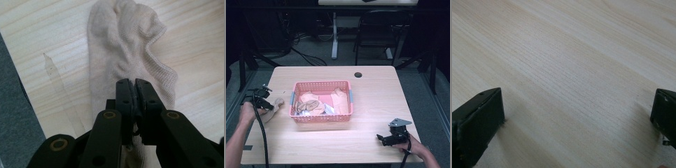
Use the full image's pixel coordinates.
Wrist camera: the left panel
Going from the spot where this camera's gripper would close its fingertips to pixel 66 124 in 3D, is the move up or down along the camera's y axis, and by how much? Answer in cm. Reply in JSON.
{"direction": "down", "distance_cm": 3.1}

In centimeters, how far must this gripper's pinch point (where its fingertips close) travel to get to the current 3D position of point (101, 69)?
3.3

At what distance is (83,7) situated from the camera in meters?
0.142

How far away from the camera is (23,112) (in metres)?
0.790

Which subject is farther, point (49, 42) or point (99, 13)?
point (49, 42)

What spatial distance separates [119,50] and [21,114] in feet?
2.758

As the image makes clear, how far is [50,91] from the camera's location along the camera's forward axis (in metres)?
0.144

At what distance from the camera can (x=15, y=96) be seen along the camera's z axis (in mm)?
789

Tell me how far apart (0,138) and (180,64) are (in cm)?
96.5

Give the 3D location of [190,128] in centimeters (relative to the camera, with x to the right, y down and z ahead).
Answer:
(3.4, 1.9, 6.3)

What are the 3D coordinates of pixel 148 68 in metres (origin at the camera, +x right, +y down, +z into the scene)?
(0.028, -0.012, 0.116)

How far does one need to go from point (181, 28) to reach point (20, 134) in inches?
35.45

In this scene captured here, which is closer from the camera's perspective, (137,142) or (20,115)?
(137,142)

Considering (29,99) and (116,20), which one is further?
(29,99)

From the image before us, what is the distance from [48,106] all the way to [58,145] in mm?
93

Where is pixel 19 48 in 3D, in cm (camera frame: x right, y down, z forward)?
(-8.7, -3.4, 14.5)

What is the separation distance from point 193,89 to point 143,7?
0.084 meters

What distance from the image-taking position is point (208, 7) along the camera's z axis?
5.31 inches

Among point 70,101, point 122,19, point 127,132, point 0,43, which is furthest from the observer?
point 0,43

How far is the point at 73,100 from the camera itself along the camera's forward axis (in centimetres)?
14.3

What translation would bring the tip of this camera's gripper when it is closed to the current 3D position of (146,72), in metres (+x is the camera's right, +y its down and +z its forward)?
(0.012, -0.016, 0.004)

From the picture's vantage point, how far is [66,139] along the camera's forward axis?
0.062 meters

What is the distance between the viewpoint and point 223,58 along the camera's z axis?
0.442 feet

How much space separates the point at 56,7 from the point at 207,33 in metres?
0.141

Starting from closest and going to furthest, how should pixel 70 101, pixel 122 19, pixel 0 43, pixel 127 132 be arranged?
pixel 127 132, pixel 122 19, pixel 70 101, pixel 0 43

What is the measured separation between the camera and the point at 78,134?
14.3 cm

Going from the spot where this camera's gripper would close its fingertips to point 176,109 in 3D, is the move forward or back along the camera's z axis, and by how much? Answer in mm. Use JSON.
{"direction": "forward", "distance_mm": 25}
